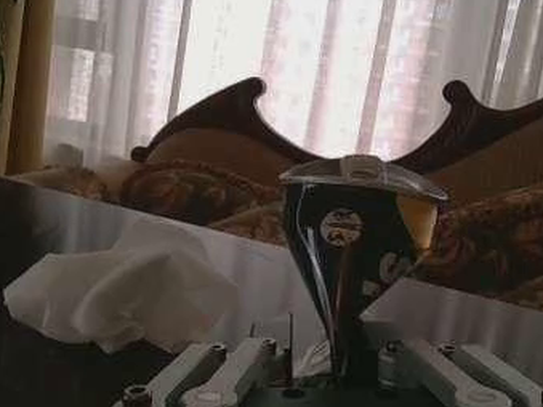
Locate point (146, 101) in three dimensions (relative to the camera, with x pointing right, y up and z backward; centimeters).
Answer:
(-48.7, 40.0, -246.9)

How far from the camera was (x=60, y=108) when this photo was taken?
261.9 centimetres

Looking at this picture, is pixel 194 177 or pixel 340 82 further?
pixel 340 82

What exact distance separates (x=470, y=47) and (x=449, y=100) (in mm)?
602

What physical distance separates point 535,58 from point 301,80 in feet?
2.60

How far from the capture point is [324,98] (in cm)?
223.7

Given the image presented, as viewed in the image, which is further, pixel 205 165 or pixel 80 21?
pixel 80 21

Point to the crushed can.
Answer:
[349, 258]

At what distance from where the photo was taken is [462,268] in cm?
128.5

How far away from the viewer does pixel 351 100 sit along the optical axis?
2207 mm

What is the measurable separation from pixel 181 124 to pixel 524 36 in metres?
1.15

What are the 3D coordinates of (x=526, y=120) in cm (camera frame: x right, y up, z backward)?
(61.8, 20.1, -149.3)

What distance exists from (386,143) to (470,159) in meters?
0.65

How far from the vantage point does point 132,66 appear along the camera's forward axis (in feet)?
8.09

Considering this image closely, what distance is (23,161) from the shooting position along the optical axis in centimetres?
260.1

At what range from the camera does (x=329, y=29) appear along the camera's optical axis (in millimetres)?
2195

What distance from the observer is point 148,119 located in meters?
2.48
